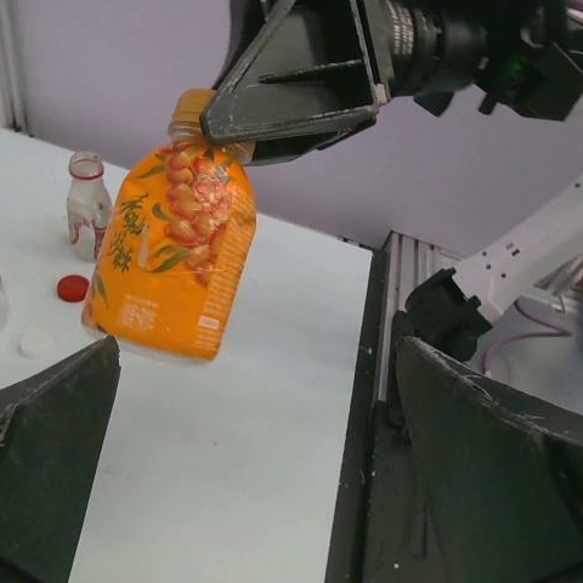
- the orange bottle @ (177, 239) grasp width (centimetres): 5.5
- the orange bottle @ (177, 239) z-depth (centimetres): 17.8
